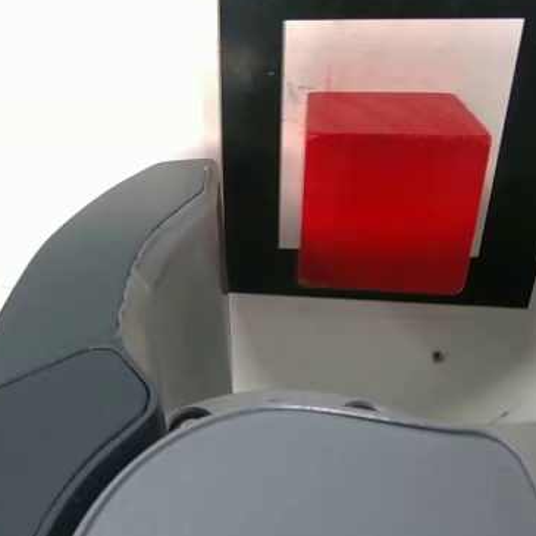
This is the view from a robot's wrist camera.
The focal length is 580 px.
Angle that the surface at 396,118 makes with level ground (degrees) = 88
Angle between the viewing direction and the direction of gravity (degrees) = 31
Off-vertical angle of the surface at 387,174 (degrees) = 89
